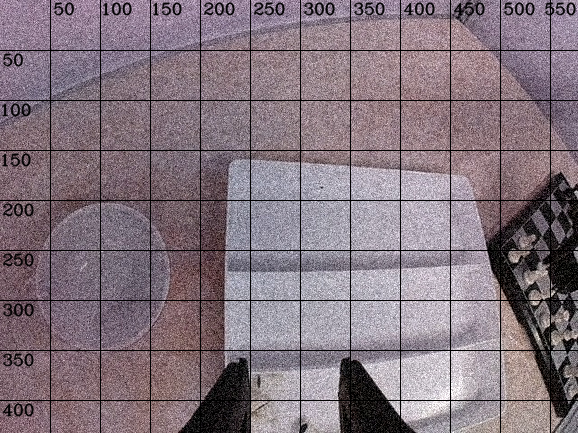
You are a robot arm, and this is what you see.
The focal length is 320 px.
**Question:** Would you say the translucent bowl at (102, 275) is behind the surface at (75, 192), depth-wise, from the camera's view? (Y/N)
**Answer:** N

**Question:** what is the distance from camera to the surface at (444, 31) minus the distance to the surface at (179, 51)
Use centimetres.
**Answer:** 14.8 cm

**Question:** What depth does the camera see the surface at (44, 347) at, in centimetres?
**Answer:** 22.0 cm

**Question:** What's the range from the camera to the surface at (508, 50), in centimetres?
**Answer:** 56.1 cm

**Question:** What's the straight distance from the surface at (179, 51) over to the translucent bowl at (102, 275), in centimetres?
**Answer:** 31.3 cm

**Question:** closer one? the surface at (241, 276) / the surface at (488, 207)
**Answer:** the surface at (241, 276)

